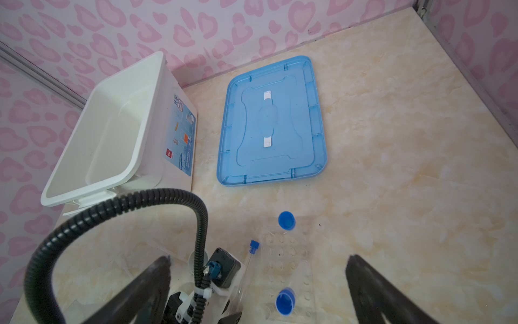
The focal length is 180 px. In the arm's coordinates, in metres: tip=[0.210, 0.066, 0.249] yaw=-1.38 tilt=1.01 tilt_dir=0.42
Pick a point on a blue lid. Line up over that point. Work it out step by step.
Blue lid: pixel (272, 142)
Spot straight below the gripper: (308, 267)
Gap right in the image ~ -0.048 m
Gap up in the image ~ 0.237 m
Image right, in the arm's axes = (cos(yaw), sin(yaw)) = (cos(-1.38), sin(-1.38)) = (0.190, -0.982)
Image up, in the arm's axes = (-sin(yaw), cos(yaw)) = (0.982, 0.190)
Move = gap right * image right + gap up * image up = -0.048 * (0.190, -0.982) + 0.237 * (0.982, 0.190) = (0.224, 0.092) m
Target = tip + move = (0.210, 0.066) + (0.224, 0.092) = (0.434, 0.158) m
Distance to move = sqrt(0.224**2 + 0.092**2) = 0.242 m
Lined up to begin with (within 0.02 m)? 0.242 >= 0.02, so no
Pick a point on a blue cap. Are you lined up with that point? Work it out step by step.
Blue cap: pixel (286, 218)
Spot straight below the gripper: (308, 267)
Gap right in the image ~ 0.002 m
Gap up in the image ~ 0.039 m
Image right, in the arm's axes = (cos(yaw), sin(yaw)) = (cos(-1.38), sin(-1.38)) = (0.190, -0.982)
Image up, in the arm's axes = (-sin(yaw), cos(yaw)) = (0.982, 0.190)
Move = gap right * image right + gap up * image up = 0.002 * (0.190, -0.982) + 0.039 * (0.982, 0.190) = (0.039, 0.005) m
Target = tip + move = (0.210, 0.066) + (0.039, 0.005) = (0.249, 0.071) m
Distance to move = sqrt(0.039**2 + 0.005**2) = 0.039 m
Lined up (within 0.02 m)? 0.039 >= 0.02, so no
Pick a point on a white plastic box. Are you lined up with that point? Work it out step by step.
White plastic box: pixel (144, 162)
Spot straight below the gripper: (308, 267)
Gap right in the image ~ -0.239 m
Gap up in the image ~ 0.152 m
Image right, in the arm's axes = (cos(yaw), sin(yaw)) = (cos(-1.38), sin(-1.38)) = (0.190, -0.982)
Image up, in the arm's axes = (-sin(yaw), cos(yaw)) = (0.982, 0.190)
Move = gap right * image right + gap up * image up = -0.239 * (0.190, -0.982) + 0.152 * (0.982, 0.190) = (0.104, 0.264) m
Target = tip + move = (0.210, 0.066) + (0.104, 0.264) = (0.314, 0.330) m
Distance to move = sqrt(0.104**2 + 0.264**2) = 0.284 m
Lined up (within 0.02 m)? 0.284 >= 0.02, so no
